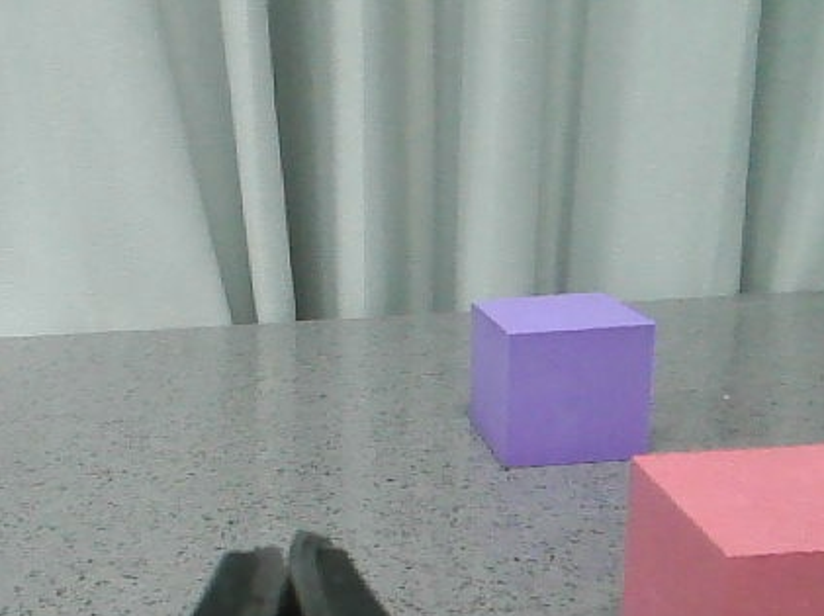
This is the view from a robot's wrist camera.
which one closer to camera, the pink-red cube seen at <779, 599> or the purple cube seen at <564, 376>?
the pink-red cube
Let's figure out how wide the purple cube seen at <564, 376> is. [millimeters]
approximately 81 mm
